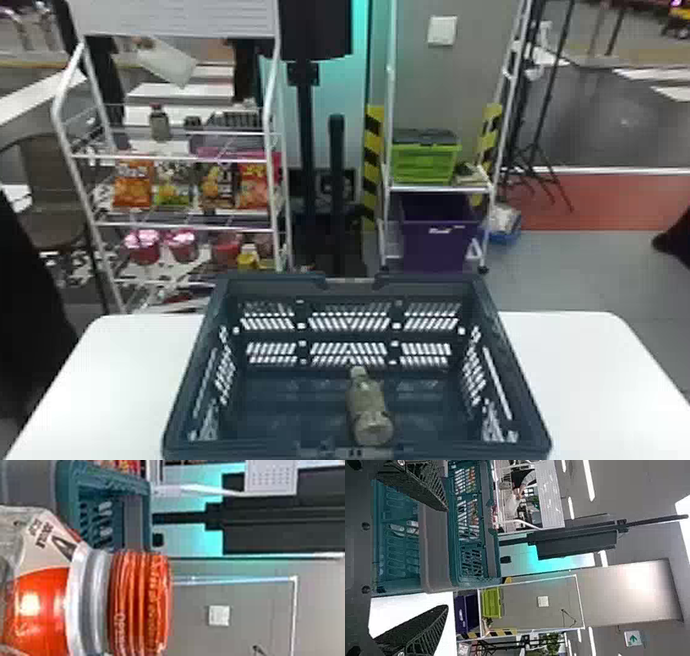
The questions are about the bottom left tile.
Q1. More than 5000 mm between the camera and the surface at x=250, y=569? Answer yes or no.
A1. No

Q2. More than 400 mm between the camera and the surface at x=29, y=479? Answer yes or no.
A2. No

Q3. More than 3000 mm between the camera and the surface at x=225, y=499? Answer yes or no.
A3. No

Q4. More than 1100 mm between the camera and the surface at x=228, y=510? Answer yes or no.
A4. Yes

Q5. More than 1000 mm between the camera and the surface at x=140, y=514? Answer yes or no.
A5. No

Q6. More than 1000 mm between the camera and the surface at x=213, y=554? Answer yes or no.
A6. Yes

